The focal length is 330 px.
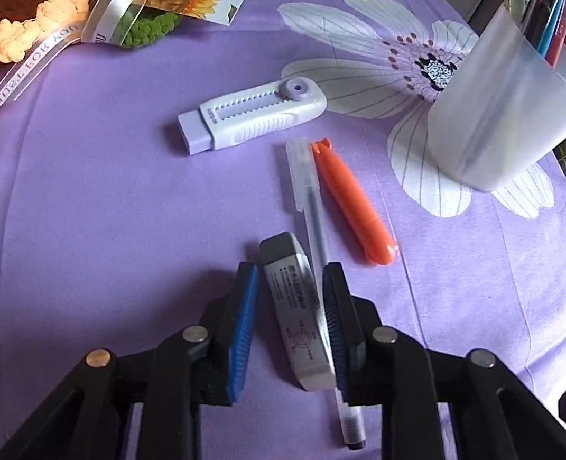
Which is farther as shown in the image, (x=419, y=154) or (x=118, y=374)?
(x=419, y=154)

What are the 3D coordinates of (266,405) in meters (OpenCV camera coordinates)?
(-0.007, 0.070, 0.116)

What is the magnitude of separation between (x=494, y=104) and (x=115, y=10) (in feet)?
0.692

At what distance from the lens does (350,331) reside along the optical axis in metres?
0.081

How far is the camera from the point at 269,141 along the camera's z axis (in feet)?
0.530

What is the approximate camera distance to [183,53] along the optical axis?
17.3 centimetres

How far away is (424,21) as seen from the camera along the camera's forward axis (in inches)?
9.63

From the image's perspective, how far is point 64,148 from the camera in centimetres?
13.8

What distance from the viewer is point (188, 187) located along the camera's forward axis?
0.144 m

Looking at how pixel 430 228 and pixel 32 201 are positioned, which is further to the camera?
pixel 430 228

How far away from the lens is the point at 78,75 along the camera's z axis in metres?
0.155

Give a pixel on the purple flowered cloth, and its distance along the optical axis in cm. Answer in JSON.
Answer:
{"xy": [108, 190], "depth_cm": 13.6}

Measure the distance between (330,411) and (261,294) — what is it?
0.058 m

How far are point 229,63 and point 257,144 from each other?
0.063m

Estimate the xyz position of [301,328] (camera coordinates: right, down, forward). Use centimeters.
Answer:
(0.7, 3.7, 11.8)

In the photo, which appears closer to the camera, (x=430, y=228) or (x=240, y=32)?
(x=430, y=228)

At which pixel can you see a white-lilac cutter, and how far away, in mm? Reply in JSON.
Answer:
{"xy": [250, 110], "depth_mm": 150}

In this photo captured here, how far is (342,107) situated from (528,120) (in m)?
0.107

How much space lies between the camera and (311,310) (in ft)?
0.391

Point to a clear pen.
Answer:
(311,205)

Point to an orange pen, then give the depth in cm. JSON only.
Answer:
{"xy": [353, 200], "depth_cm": 14.6}
